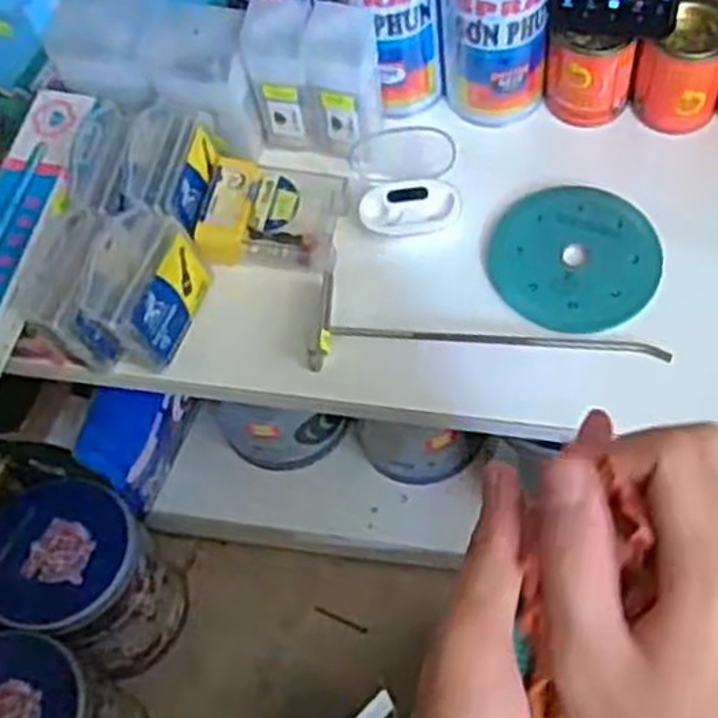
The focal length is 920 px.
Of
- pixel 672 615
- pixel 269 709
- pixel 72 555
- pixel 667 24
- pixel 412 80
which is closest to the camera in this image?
pixel 672 615

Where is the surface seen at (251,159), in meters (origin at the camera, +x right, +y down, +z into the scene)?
(-0.067, -0.129, 0.604)

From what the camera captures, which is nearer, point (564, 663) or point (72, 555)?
point (564, 663)

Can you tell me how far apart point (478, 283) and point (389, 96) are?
137mm

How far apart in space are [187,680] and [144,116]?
518 millimetres

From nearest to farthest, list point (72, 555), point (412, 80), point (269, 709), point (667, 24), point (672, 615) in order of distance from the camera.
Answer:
1. point (672, 615)
2. point (667, 24)
3. point (412, 80)
4. point (72, 555)
5. point (269, 709)

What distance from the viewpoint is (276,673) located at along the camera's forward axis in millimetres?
836

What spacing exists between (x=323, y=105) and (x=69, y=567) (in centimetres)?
39.5

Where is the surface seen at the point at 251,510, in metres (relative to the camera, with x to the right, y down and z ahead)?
(-0.095, 0.138, 0.872)

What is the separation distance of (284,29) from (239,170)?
0.092 m

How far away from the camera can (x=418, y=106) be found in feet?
2.027

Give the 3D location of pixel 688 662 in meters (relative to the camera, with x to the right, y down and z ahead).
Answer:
(0.096, 0.088, 0.263)

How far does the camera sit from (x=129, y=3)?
565 millimetres

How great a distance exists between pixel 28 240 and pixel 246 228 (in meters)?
0.120

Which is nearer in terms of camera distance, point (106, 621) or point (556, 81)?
point (556, 81)

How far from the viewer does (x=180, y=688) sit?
0.848m

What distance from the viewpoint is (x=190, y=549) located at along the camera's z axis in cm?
86.4

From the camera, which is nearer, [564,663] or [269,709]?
[564,663]

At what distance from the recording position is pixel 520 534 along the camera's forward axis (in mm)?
286

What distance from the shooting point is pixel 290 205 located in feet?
1.839

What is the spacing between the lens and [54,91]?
0.579 metres

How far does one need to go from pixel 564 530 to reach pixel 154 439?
0.545m

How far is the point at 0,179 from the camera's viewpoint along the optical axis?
0.555m
